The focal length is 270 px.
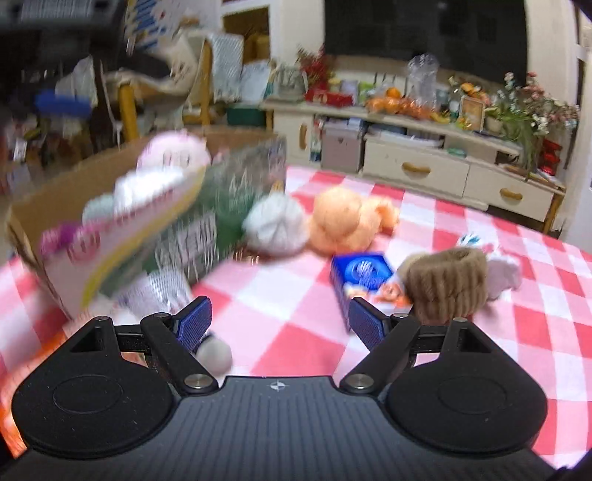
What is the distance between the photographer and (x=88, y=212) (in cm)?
23.1

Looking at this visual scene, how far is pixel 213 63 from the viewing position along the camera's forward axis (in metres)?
1.194

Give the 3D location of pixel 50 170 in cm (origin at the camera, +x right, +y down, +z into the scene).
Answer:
(-235.8, -65.0, 202.6)

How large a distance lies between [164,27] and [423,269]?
8.121 feet

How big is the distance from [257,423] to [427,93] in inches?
51.67

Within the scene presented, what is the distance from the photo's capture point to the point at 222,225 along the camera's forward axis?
0.779ft

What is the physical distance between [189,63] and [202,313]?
1.479 metres

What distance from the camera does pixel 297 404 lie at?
50 millimetres

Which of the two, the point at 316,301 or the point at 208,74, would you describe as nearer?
the point at 316,301

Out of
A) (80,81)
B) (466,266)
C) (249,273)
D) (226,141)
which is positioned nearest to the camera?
(466,266)

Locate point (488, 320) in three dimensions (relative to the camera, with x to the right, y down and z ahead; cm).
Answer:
(19.1, 7.9, 18.9)

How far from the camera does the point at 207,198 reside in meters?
0.209

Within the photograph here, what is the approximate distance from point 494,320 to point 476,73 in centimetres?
136.1

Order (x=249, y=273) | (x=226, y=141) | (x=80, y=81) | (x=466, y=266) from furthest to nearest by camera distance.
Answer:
(x=80, y=81) → (x=226, y=141) → (x=249, y=273) → (x=466, y=266)

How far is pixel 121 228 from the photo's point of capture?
14.9 cm

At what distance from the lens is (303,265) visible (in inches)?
10.43

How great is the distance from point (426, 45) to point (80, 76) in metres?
1.839

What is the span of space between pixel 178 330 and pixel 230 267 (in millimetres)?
169

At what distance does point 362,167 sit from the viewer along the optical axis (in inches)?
50.01

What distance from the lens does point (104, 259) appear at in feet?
0.472

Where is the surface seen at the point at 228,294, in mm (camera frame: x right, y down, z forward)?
(-45, 53, 233)

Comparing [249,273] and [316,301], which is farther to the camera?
[249,273]

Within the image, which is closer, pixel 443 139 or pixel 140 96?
pixel 443 139
